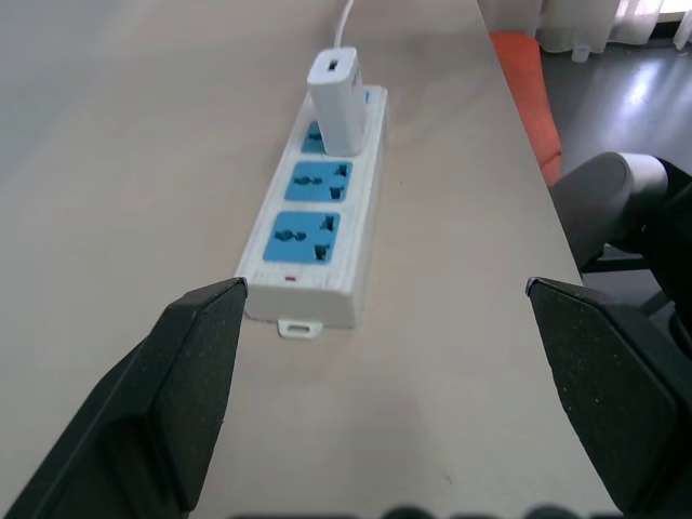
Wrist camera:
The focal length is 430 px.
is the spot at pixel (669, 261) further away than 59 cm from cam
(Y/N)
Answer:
N.
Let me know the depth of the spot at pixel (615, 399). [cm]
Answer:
Close to 7.0 cm.
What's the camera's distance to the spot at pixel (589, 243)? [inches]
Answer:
16.6 in, roughly.
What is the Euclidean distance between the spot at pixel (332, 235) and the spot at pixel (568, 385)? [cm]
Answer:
Somewhere around 13.9 cm.
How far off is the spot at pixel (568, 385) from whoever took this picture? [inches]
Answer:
Its depth is about 3.4 in.
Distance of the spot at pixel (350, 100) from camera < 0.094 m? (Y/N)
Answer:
N.
